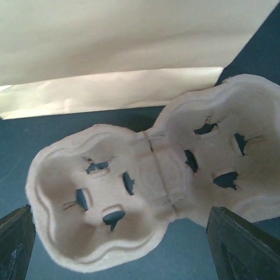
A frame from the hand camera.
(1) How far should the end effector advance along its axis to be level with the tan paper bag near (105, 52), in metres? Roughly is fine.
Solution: 0.08 m
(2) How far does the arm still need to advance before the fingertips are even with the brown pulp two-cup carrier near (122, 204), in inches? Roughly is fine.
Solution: 4 in
